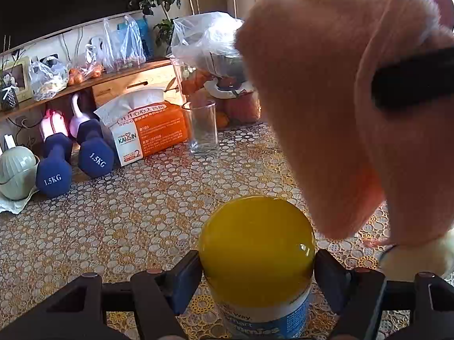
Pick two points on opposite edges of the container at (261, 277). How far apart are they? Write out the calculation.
True size ≈ 4.9 cm
Edge pixels: (202, 266), (313, 268)
Size in pixels = √((313 - 202)² + (268 - 266)²) = 111 px
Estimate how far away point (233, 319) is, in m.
0.136
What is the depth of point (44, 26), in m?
1.215
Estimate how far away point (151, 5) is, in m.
1.423
